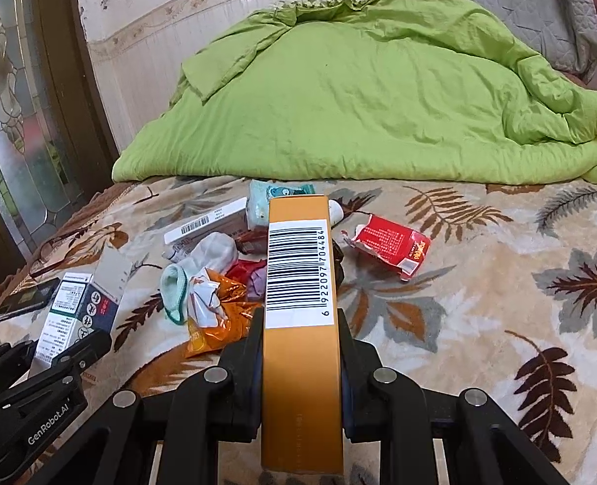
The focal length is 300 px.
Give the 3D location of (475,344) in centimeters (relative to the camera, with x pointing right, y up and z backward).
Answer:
(14.2, -8.2, -20.2)

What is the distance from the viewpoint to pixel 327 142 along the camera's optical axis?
51.5 centimetres

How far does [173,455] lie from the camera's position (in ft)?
0.157

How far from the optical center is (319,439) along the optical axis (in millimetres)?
75

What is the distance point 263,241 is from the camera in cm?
35.2

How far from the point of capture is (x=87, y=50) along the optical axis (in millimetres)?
799

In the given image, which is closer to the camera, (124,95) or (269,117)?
(269,117)

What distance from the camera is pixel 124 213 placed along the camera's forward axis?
0.538 metres

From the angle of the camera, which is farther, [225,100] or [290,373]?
[225,100]

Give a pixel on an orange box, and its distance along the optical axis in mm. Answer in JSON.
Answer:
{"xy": [301, 367], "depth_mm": 85}

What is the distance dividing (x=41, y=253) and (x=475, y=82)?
941 millimetres

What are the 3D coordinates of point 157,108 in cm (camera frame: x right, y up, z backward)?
(-55.6, 52.8, -101.2)

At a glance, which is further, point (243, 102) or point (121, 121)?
point (121, 121)

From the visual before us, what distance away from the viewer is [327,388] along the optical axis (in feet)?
0.267

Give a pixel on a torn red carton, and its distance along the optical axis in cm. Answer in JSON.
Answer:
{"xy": [392, 248], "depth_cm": 31.6}

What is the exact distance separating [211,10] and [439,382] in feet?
3.651

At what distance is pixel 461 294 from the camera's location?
0.805 ft

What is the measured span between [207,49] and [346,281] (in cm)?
73.4

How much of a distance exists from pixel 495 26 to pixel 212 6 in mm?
845
